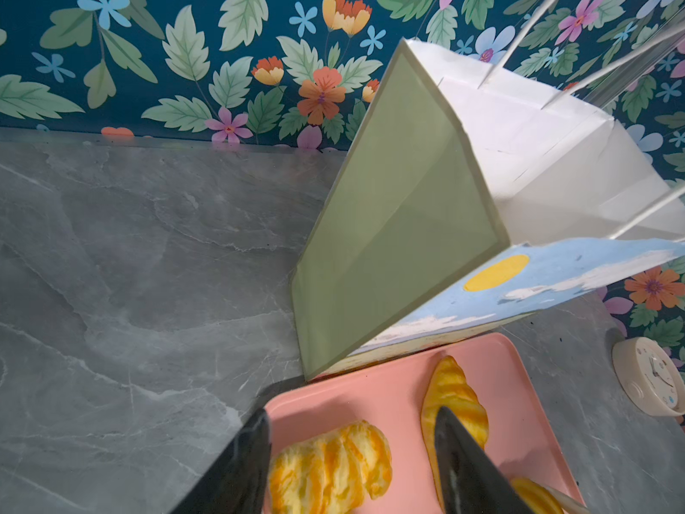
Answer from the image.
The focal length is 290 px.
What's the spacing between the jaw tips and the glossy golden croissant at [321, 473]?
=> About 7.2 inches.
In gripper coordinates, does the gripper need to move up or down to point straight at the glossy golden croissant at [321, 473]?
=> Down.
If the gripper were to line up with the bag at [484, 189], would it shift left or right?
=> Right.
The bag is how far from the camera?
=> About 4.0 inches.
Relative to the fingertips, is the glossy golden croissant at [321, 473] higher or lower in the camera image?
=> Lower.
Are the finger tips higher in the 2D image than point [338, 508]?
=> Yes.
